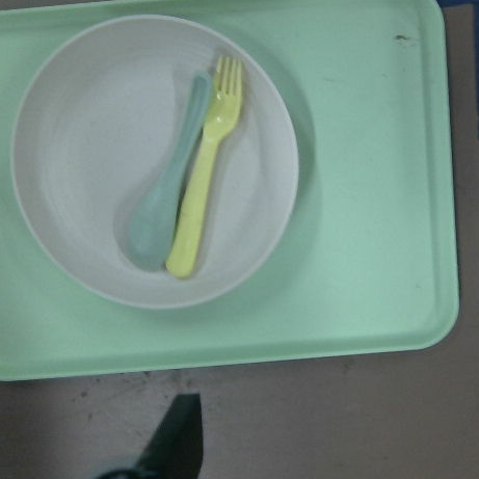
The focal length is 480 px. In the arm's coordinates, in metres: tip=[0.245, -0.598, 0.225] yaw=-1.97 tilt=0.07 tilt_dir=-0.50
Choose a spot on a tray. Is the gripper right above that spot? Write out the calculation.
Tray: pixel (360, 278)
Going straight down, the gripper lands at: (324, 293)
Offset right in the picture ≈ 0.027 m
Offset up in the picture ≈ 0.010 m
Picture right, in the arm's axes = (cos(yaw), sin(yaw)) = (cos(-1.97), sin(-1.97)) = (-0.389, -0.921)
Picture up, in the arm's axes = (-sin(yaw), cos(yaw)) = (0.921, -0.389)
Move = offset right * picture right + offset up * picture up = 0.027 * (-0.389, -0.921) + 0.010 * (0.921, -0.389) = (-0.001, -0.029) m
New position = tip + move = (0.245, -0.598) + (-0.001, -0.029) = (0.244, -0.627) m
Length of the move = sqrt((-0.001)^2 + (-0.029)^2) = 0.029 m
Lined up (within 0.02 m)? 0.029 >= 0.02, so no
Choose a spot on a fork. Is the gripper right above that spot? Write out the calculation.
Fork: pixel (222, 114)
Going straight down, the gripper lands at: (324, 293)
Offset right in the picture ≈ -0.070 m
Offset up in the picture ≈ 0.133 m
Picture right, in the arm's axes = (cos(yaw), sin(yaw)) = (cos(-1.97), sin(-1.97)) = (-0.389, -0.921)
Picture up, in the arm's axes = (-sin(yaw), cos(yaw)) = (0.921, -0.389)
Move = offset right * picture right + offset up * picture up = -0.070 * (-0.389, -0.921) + 0.133 * (0.921, -0.389) = (0.150, 0.013) m
New position = tip + move = (0.245, -0.598) + (0.150, 0.013) = (0.395, -0.585) m
Length of the move = sqrt(0.150^2 + 0.013^2) = 0.151 m
Lined up (within 0.02 m)? 0.151 >= 0.02, so no
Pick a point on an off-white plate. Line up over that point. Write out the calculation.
Off-white plate: pixel (98, 121)
Going straight down, the gripper lands at: (324, 293)
Offset right in the picture ≈ -0.162 m
Offset up in the picture ≈ 0.132 m
Picture right, in the arm's axes = (cos(yaw), sin(yaw)) = (cos(-1.97), sin(-1.97)) = (-0.389, -0.921)
Picture up, in the arm's axes = (-sin(yaw), cos(yaw)) = (0.921, -0.389)
Move = offset right * picture right + offset up * picture up = -0.162 * (-0.389, -0.921) + 0.132 * (0.921, -0.389) = (0.185, 0.098) m
New position = tip + move = (0.245, -0.598) + (0.185, 0.098) = (0.430, -0.500) m
Length of the move = sqrt(0.185^2 + 0.098^2) = 0.209 m
Lined up to begin with (within 0.02 m)? 0.209 >= 0.02, so no
